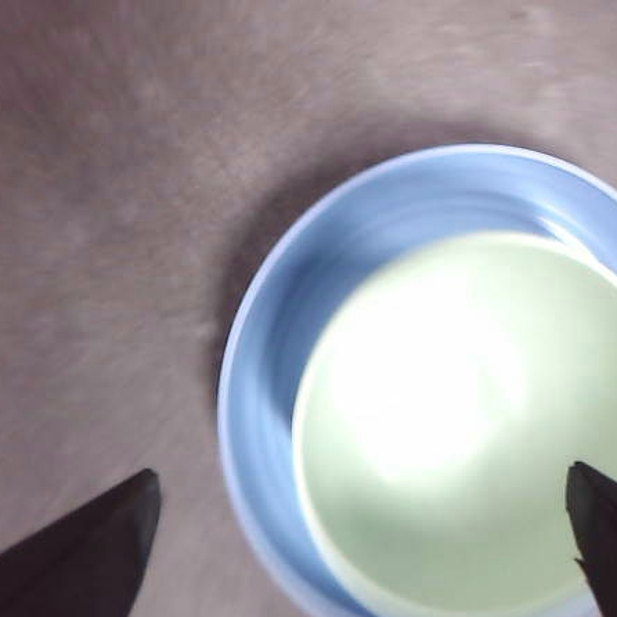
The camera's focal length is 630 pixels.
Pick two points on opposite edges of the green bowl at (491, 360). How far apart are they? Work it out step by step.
Actual span ≈ 14.0 cm
Edges: (345, 585), (612, 273)
Span in pixels = √((612 - 345)² + (585 - 273)²) = 411 px
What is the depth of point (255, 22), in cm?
24.2
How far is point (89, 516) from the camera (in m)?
0.101
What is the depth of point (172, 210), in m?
0.242
